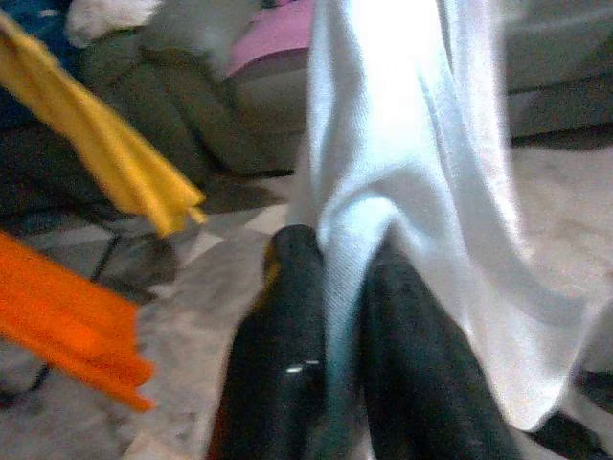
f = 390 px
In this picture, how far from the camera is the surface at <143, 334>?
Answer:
1.035 meters
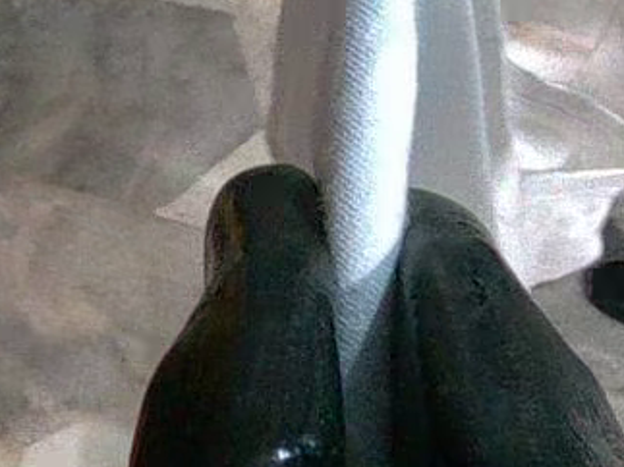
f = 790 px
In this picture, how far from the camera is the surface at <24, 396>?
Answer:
0.880 meters
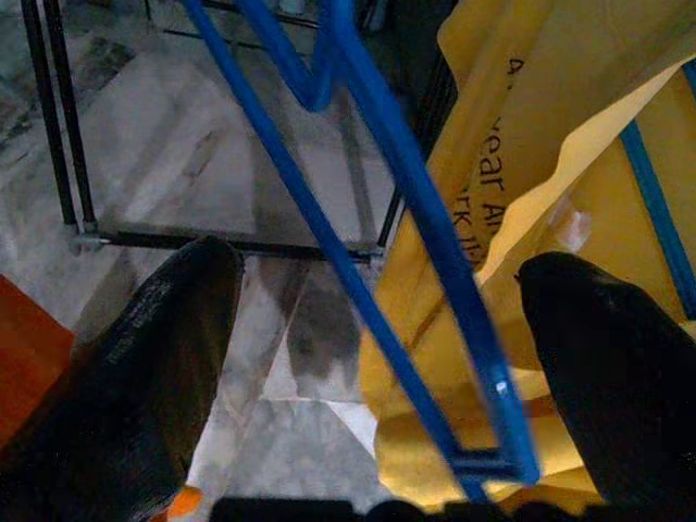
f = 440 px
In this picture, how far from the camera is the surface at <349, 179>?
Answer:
0.986 meters
